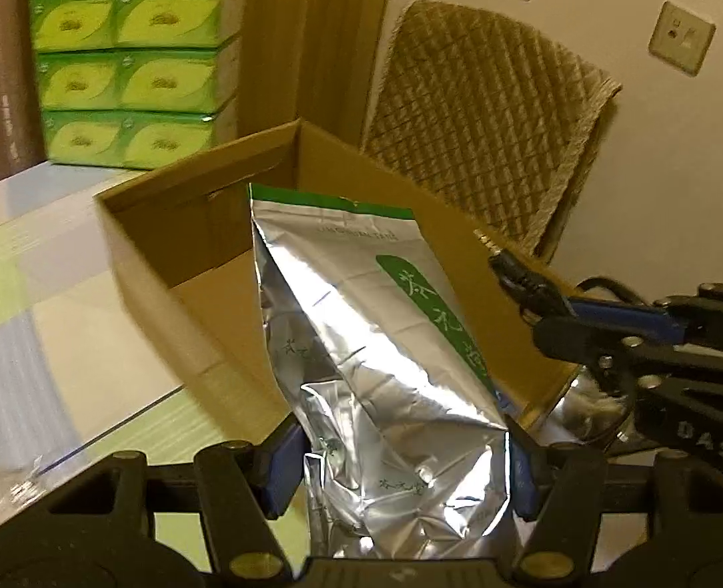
### Find the depth of the spot at pixel [28, 490]. I need it in cm.
The depth is 29.0 cm.

### Depth estimate for the spot at pixel [177, 332], please. I need it in cm.
About 30.1 cm from the camera.

### Which of the spot at pixel [109, 31] or the spot at pixel [367, 566] is the shorter distance from the camera?
Closer: the spot at pixel [367, 566]

### Which is at less depth: the spot at pixel [19, 123] or the spot at pixel [79, 330]?
Looks like the spot at pixel [79, 330].

### depth from camera for the spot at pixel [543, 564]
I need it in cm.
Estimated at 5.8 cm.

### Can you estimate how far the spot at pixel [543, 564] is from the spot at pixel [177, 332]? I need it in cm.
I get 28.2 cm.

